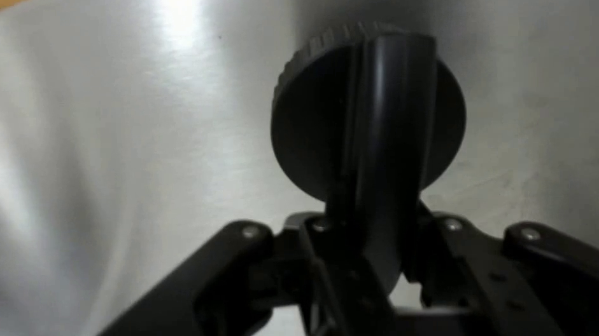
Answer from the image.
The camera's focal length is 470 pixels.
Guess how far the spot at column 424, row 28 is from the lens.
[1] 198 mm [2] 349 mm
[1]
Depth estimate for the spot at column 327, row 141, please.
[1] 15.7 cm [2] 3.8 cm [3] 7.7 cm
[1]
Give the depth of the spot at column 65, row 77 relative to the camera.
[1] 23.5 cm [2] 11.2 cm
[1]
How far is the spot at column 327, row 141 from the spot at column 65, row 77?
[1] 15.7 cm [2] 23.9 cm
[1]
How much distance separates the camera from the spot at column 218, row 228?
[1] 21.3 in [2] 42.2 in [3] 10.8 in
[3]
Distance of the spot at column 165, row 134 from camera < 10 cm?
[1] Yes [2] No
[2]
